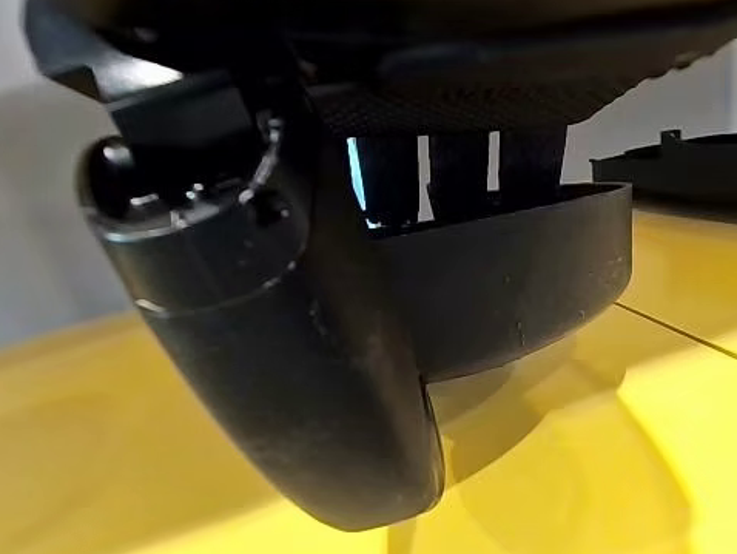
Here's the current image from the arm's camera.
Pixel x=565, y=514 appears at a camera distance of 11 cm.
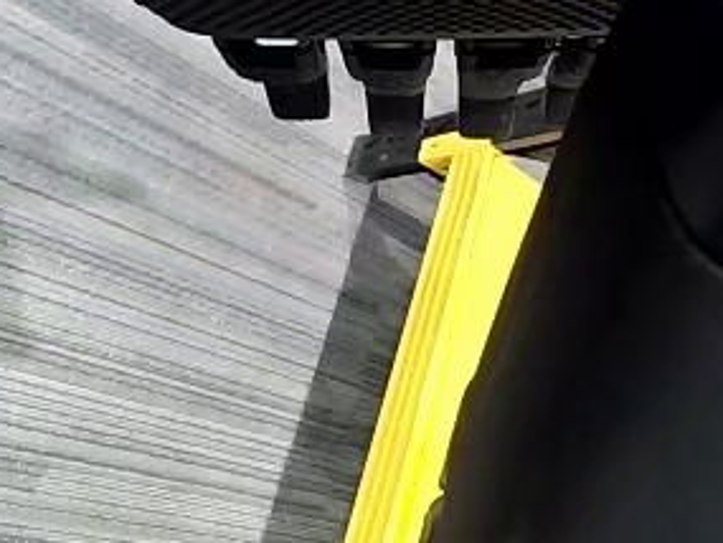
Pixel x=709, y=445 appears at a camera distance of 7 cm.
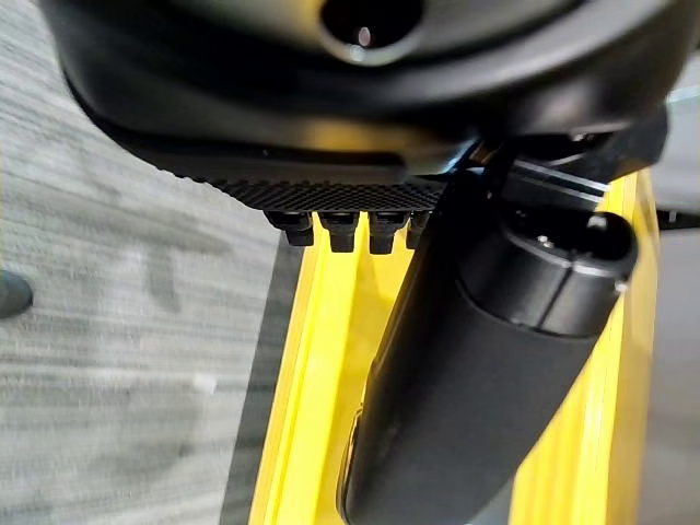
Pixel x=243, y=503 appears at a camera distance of 64 cm.
